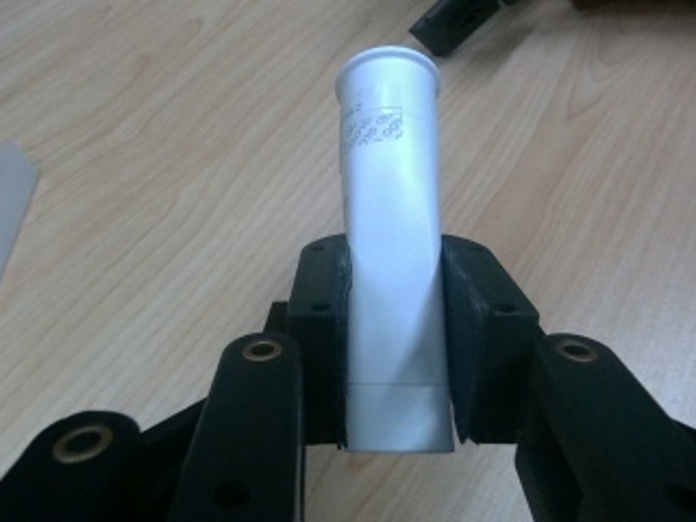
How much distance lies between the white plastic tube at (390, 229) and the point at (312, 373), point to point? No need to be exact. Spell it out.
Thirty-four millimetres.
